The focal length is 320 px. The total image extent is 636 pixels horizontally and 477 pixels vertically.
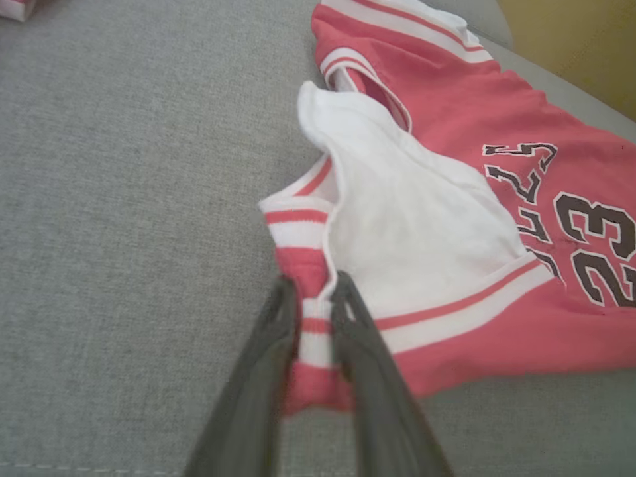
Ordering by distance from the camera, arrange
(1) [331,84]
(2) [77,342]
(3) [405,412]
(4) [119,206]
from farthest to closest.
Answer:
(1) [331,84] > (4) [119,206] > (2) [77,342] > (3) [405,412]

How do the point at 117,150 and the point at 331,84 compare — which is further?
the point at 331,84

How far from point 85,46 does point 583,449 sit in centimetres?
35.1

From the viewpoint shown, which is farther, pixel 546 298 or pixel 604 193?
pixel 604 193

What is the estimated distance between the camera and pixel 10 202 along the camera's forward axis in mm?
121

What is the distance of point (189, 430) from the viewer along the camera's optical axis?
0.383 ft

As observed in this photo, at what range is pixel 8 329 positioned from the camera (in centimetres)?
10.7

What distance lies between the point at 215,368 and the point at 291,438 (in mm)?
42

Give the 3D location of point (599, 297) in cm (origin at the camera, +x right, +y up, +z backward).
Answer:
(18.6, -3.9, -20.8)

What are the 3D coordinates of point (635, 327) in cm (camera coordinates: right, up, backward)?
(18.2, -5.1, -17.8)

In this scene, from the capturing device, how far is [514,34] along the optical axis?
2.221ft

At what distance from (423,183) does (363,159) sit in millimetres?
39

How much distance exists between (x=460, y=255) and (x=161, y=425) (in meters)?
0.14

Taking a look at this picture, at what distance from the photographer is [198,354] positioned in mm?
126

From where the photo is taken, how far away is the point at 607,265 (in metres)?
0.23

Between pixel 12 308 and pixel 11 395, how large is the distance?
1.18 inches

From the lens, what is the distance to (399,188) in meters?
0.14

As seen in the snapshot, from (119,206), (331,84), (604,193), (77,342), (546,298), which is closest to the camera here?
(77,342)

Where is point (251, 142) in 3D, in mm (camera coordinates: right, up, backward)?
(-34, 50, -169)

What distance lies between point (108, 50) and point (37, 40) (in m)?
0.03

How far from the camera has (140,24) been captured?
0.18 metres

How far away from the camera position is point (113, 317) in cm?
11.9

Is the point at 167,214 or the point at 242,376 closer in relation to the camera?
the point at 242,376
